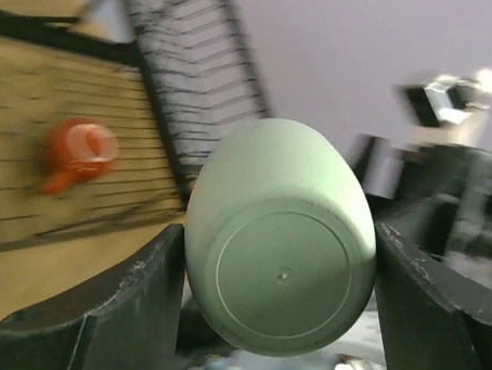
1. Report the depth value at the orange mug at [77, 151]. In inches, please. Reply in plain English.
The range from the camera to the orange mug at [77, 151] is 20.2 inches.
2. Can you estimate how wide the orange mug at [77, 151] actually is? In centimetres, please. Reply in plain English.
The orange mug at [77, 151] is approximately 7.5 centimetres in width.
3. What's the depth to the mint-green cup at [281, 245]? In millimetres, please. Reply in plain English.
In this image, the depth of the mint-green cup at [281, 245] is roughly 114 millimetres.
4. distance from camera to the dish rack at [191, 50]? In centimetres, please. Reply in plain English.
The z-distance from the camera to the dish rack at [191, 50] is 76.0 centimetres.
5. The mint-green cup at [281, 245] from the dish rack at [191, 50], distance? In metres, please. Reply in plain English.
The distance of the mint-green cup at [281, 245] from the dish rack at [191, 50] is about 0.710 metres.
